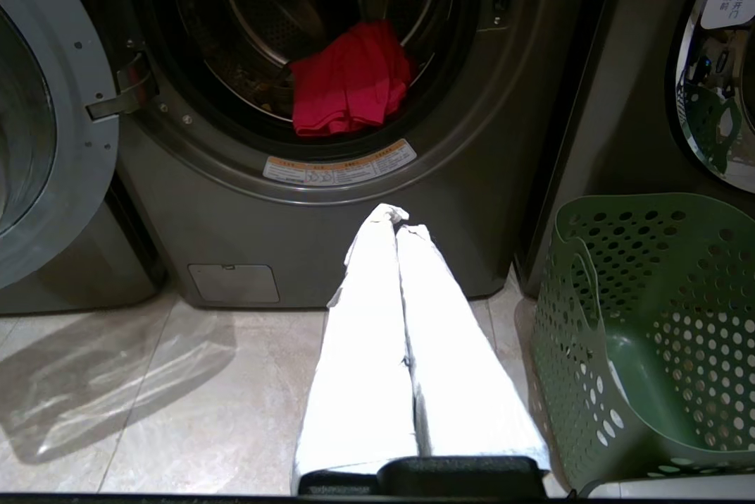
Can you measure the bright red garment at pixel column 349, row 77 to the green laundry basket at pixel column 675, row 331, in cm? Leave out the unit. 69.0
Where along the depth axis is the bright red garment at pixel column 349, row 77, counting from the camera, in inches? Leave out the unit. 29.2
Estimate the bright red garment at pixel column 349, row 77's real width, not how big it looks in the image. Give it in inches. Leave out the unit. 8.1
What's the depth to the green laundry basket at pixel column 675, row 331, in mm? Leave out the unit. 766
